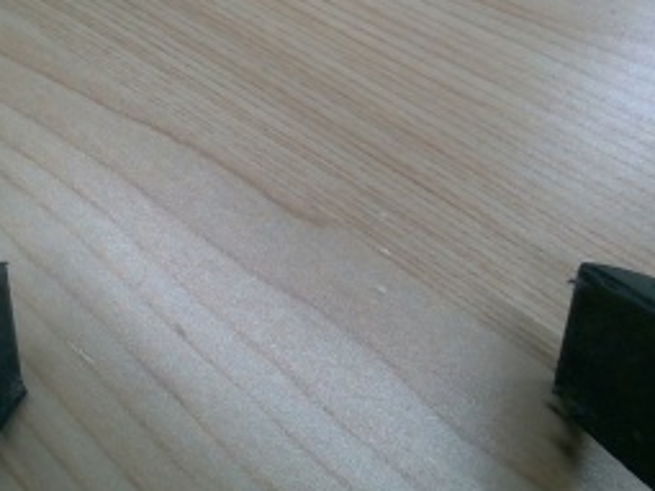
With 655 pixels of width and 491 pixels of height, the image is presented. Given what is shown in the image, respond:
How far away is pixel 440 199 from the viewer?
0.117 m

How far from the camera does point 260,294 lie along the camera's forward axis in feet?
0.335

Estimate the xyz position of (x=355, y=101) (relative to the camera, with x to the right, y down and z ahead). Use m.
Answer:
(0.006, -0.032, 0.126)

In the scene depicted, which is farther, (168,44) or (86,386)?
(168,44)

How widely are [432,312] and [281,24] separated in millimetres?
78

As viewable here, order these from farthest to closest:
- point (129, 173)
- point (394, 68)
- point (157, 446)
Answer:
point (394, 68) → point (129, 173) → point (157, 446)

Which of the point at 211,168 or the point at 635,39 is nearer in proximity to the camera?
the point at 211,168

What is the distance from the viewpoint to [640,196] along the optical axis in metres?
0.124

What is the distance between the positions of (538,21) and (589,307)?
8.9cm

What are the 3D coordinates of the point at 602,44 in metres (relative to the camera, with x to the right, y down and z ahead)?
(0.064, -0.048, 0.144)

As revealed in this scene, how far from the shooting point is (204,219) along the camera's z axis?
4.23 inches

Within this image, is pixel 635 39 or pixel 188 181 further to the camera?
pixel 635 39

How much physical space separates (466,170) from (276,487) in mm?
73

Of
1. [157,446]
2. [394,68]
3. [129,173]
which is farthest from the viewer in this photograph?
[394,68]

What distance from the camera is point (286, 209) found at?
11.1cm

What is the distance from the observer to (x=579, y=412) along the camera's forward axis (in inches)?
3.76

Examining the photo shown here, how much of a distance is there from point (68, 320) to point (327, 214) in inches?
2.09

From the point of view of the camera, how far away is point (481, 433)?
0.317ft

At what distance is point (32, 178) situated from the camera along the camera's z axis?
0.107 metres

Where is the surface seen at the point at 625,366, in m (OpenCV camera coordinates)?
(0.038, 0.016, 0.079)

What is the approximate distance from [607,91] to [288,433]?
105 mm

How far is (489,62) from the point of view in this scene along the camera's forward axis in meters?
0.137

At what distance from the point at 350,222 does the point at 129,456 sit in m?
0.059
